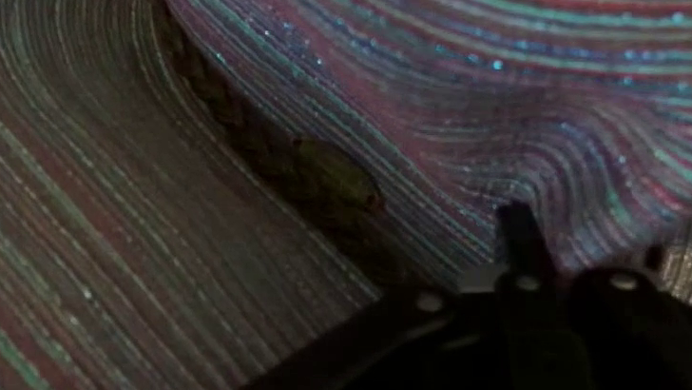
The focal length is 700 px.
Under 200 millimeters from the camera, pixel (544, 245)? yes
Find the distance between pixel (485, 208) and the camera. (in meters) approximately 0.170 meters
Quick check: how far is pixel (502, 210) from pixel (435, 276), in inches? approximately 1.2 inches
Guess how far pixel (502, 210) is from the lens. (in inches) approximately 6.4 inches
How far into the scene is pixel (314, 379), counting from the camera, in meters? approximately 0.102 meters
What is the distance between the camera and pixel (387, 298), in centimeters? approximately 12.3 centimeters
